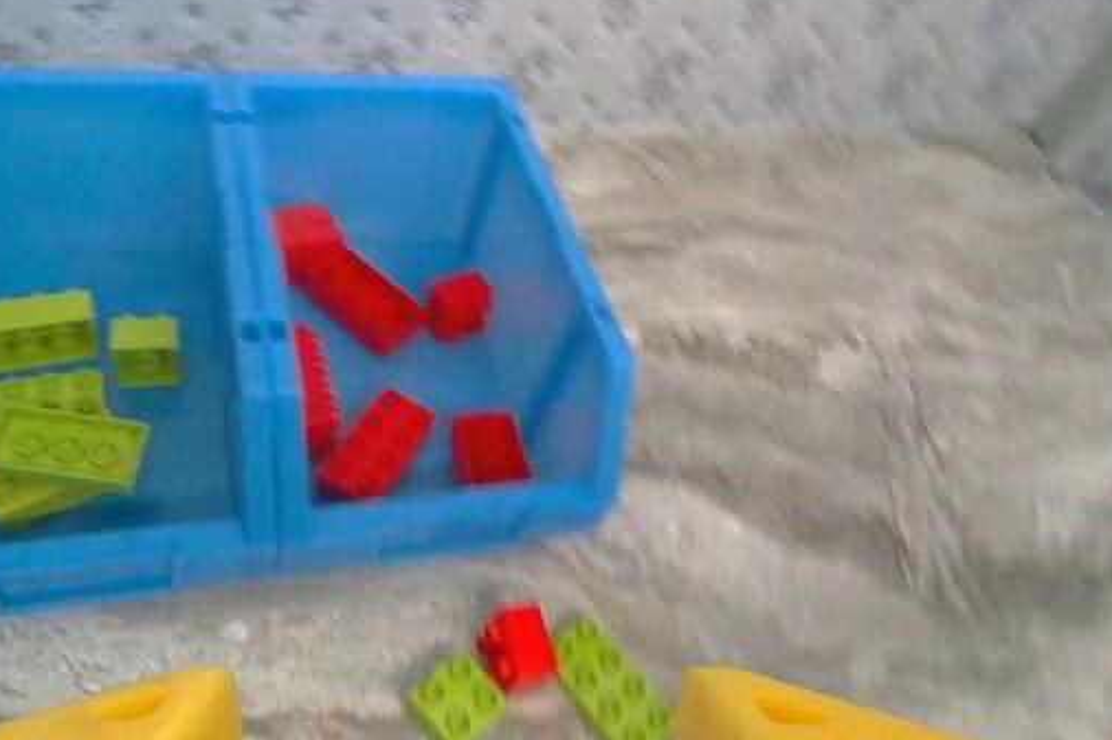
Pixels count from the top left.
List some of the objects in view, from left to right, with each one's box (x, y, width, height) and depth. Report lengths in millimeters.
lime green toy brick: [110, 314, 72, 75]; 421 mm
blue plastic bin: [235, 77, 396, 496]; 506 mm
red toy brick: [273, 204, 70, 81]; 488 mm
red toy brick: [294, 323, 47, 136]; 418 mm
red toy brick: [301, 246, 123, 110]; 477 mm
red toy brick: [316, 389, 119, 109]; 425 mm
red toy brick: [426, 272, 68, 71]; 479 mm
red toy brick: [451, 411, 81, 74]; 432 mm
red toy brick: [477, 602, 81, 90]; 367 mm

